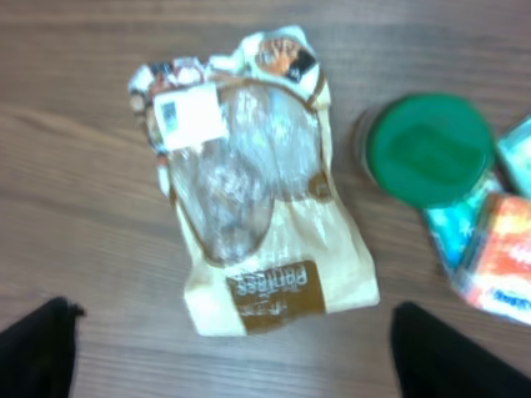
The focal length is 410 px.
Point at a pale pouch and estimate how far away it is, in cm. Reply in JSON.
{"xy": [301, 273], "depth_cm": 30.3}
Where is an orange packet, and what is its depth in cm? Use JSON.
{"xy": [515, 268], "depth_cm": 26.0}
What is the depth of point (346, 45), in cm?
30.2
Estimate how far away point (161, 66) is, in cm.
30.2
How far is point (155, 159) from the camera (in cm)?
33.5
